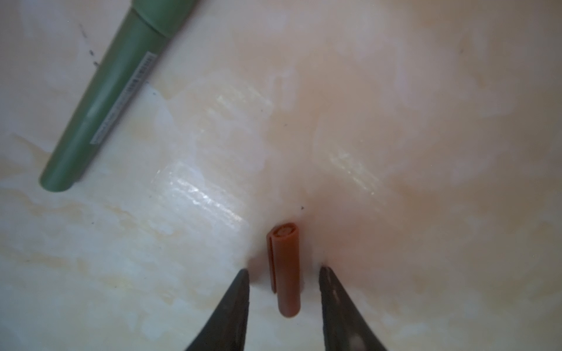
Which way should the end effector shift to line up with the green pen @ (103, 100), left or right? Hmm, left.
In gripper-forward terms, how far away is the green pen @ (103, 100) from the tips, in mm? Around 13 millimetres forward.
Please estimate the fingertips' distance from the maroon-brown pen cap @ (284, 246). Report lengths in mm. The maroon-brown pen cap @ (284, 246) is 23 millimetres away.
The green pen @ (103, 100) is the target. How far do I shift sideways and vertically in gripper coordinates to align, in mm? The sideways and vertical offset from the gripper's axis to the green pen @ (103, 100) is 68 millimetres left and 77 millimetres up.
